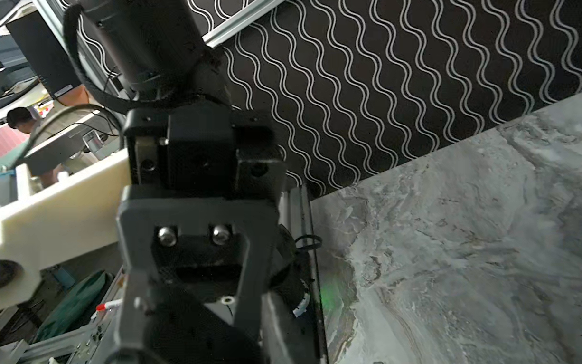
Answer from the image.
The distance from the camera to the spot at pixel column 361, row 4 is 0.61 m.
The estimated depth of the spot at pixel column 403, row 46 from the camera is 0.66 m.
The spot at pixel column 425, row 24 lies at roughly 0.64 m from the camera.
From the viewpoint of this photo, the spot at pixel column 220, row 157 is 0.12 m away.
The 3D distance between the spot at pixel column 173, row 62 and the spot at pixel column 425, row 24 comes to 0.61 m.
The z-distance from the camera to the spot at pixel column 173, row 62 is 0.17 m.
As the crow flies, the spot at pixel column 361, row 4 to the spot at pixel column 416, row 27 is 0.11 m.
